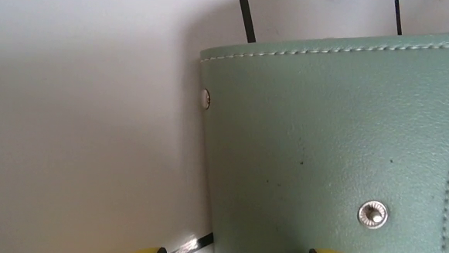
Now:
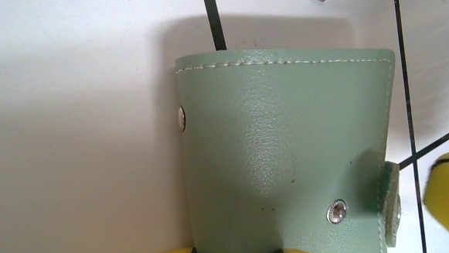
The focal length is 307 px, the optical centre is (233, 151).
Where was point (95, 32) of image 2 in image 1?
[157, 18]
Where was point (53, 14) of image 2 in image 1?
[128, 2]
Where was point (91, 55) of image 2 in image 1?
[154, 35]
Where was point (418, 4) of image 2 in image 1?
[416, 2]
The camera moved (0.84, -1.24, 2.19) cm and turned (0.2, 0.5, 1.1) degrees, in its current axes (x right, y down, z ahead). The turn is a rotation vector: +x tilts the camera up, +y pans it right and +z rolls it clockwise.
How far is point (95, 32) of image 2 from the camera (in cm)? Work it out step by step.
Match in image 1: (157, 18)
Lens distortion: small
With the camera's turn undone = (157, 18) rotated by (-0.2, -0.5, -1.1) degrees = (152, 20)
Shift in x = 152 - 95 = 57 px
Pixels from centre = 152 - 233 = -81 px
Depth = (focal length · move right - pixels from centre · move ahead) / shift = (307 · 0.84 - (-81) · 2.19) / 57 = (257.88 - (-177.39)) / 57 = 435.27 / 57 = 7.6 cm
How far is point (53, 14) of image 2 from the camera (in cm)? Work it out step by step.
Match in image 1: (128, 2)
Lens distortion: small
With the camera's turn undone = (128, 2) rotated by (-0.2, -0.5, -1.1) degrees = (122, 5)
Shift in x = 122 - 53 = 69 px
Pixels from centre = 122 - 233 = -111 px
Depth = (focal length · move right - pixels from centre · move ahead) / shift = (307 · 0.84 - (-111) · 2.19) / 69 = (257.88 - (-243.09)) / 69 = 500.97 / 69 = 7.3 cm
